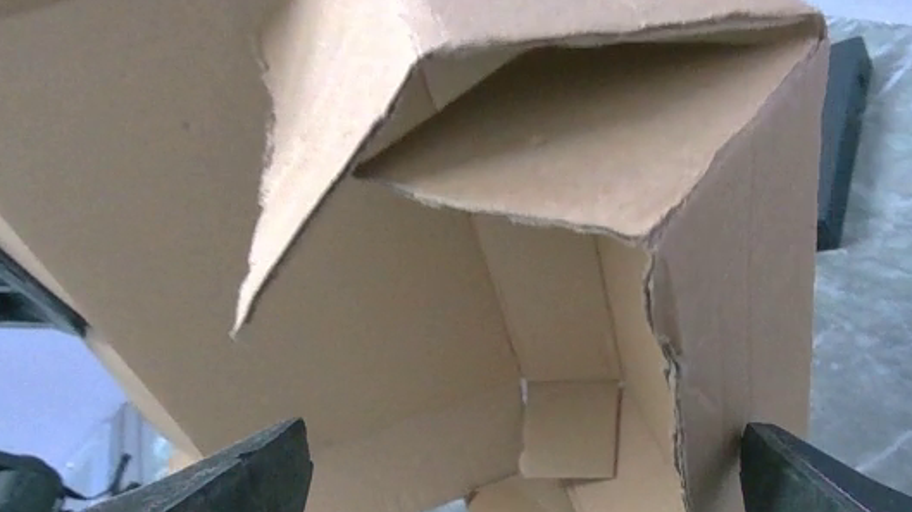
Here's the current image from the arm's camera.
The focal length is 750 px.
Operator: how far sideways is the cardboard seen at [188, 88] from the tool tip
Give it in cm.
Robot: 13.3 centimeters left
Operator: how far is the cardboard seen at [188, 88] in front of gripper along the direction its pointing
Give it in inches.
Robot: 6.7 inches
